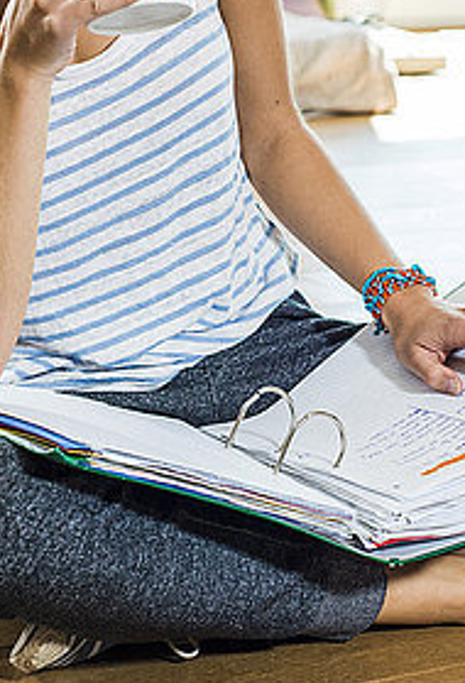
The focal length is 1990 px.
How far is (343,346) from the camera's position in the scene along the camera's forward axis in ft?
5.17

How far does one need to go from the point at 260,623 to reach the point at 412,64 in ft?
10.3

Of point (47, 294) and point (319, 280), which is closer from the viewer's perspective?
point (47, 294)

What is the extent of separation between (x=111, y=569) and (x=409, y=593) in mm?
260

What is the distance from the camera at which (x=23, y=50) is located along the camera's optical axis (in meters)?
1.22

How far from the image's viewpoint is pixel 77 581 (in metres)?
1.36

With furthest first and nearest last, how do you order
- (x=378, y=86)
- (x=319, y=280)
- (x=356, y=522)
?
(x=378, y=86), (x=319, y=280), (x=356, y=522)

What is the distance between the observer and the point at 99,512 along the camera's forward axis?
137 centimetres

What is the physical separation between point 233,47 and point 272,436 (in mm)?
347

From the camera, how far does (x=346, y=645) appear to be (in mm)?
1508

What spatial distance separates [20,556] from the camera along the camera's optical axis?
53.2 inches

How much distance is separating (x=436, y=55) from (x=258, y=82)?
2.94 metres

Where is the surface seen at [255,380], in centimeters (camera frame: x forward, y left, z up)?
(155, -2, -3)

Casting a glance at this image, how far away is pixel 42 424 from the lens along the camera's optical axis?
1.32 m

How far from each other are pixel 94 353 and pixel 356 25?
265 centimetres

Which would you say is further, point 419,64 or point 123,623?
point 419,64

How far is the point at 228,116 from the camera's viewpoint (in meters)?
1.54

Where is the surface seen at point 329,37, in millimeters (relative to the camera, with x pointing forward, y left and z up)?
(3903, -190, 598)

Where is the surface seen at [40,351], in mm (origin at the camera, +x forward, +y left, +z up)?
(1492, 143, -7)

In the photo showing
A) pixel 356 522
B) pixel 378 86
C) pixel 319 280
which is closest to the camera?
pixel 356 522

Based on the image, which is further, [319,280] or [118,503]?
[319,280]

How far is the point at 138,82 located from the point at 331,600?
16.2 inches

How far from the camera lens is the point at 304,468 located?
1.38 m
